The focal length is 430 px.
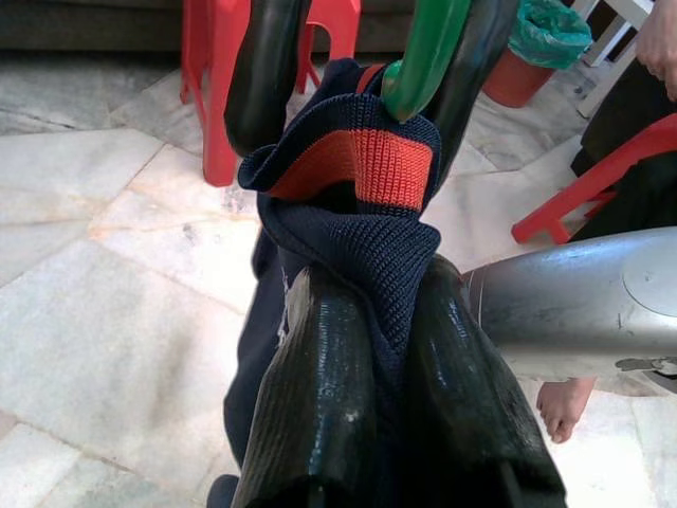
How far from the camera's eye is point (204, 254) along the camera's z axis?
90.9 centimetres

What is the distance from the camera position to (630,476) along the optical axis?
0.91 m

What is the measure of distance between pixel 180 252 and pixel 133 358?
0.23 metres

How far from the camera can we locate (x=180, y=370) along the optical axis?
771mm

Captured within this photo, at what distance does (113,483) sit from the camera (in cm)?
65.9

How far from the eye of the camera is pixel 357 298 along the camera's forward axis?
0.221 ft

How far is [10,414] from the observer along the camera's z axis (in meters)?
0.67

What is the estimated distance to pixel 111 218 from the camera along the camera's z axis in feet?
2.93

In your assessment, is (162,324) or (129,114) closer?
(162,324)

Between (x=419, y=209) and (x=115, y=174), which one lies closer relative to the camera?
(x=419, y=209)

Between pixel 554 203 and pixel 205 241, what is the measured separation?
0.84m

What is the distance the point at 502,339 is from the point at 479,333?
0.25 m

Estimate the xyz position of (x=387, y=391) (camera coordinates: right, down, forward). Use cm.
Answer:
(0.6, 2.0, 6.2)

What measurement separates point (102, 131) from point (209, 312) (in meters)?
0.53

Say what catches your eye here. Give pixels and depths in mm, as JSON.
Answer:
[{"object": "red-striped collar", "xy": [365, 170], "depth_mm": 75}]

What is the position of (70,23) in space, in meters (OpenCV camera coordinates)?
(-0.610, -0.513, 0.950)

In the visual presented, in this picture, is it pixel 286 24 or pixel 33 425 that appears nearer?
pixel 286 24

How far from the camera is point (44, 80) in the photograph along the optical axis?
1.04 meters
